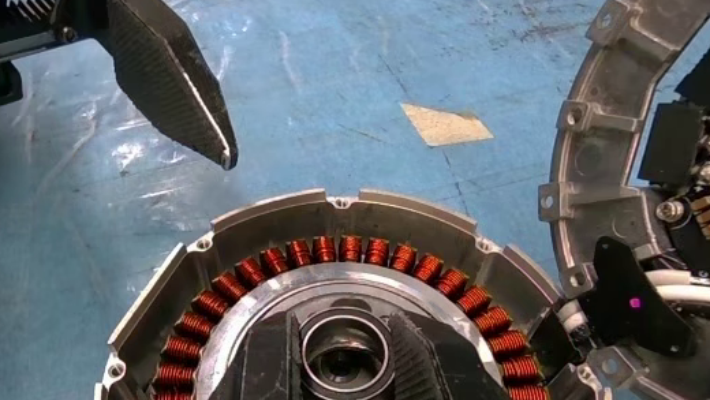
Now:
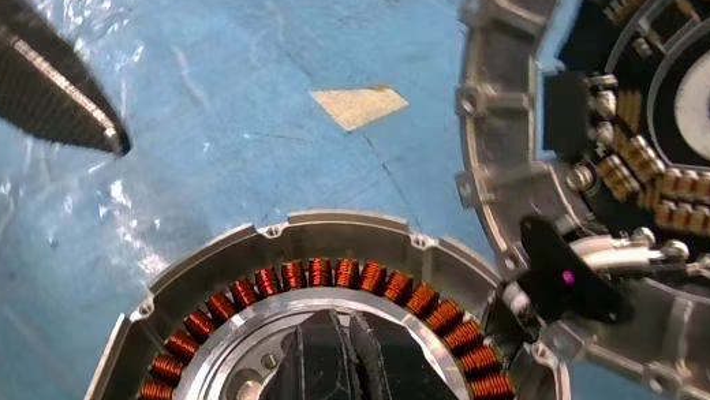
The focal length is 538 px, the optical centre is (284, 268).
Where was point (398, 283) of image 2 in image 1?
[453, 279]
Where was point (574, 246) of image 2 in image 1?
[649, 274]
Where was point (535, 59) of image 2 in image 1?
[655, 86]
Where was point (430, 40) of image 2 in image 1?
[527, 86]
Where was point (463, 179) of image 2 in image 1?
[547, 191]
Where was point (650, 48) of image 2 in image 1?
out of view
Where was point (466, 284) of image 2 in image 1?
[520, 296]
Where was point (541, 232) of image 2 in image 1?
[618, 254]
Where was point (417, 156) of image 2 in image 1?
[490, 184]
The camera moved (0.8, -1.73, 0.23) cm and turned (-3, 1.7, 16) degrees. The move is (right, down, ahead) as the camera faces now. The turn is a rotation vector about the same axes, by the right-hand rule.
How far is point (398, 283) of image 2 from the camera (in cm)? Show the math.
In image 1: (453, 279)
Lens distortion: small
With the camera's turn undone = (453, 279) rotated by (3, -1.7, -16) degrees = (429, 207)
Parallax in y = 207 - 283 = -76 px
Pixels from centre = 207 - 268 = -61 px
Depth = (focal length · move down - pixels from centre · move ahead) / parallax = (538 · (-1.73) - (-61) · 0.23) / (-76) = (-930.74 - (-14.03)) / (-76) = -916.71 / (-76) = 12.1 cm
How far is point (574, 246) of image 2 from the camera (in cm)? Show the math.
In image 1: (649, 274)
Lens distortion: small
With the camera's turn undone = (649, 274) rotated by (3, -1.7, -16) degrees = (612, 149)
Parallax in y = 149 - 246 = -97 px
Pixels from centre = 149 - 268 = -119 px
Depth = (focal length · move down - pixels from centre · move ahead) / parallax = (538 · (-1.73) - (-119) · 0.23) / (-97) = (-930.74 - (-27.37)) / (-97) = -903.37 / (-97) = 9.3 cm
